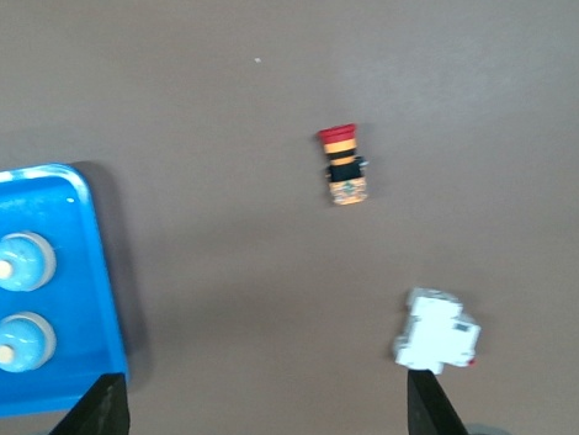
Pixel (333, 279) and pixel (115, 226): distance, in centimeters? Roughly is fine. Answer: About 24 centimeters.
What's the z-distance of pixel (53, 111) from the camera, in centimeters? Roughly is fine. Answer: Roughly 51 centimeters.
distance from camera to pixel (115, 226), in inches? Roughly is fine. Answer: About 21 inches from the camera.
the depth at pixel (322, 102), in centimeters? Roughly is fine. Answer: It's 49 centimeters away.
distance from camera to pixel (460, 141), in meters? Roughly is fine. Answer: It's 0.48 meters away.
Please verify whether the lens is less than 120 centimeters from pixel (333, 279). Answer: Yes
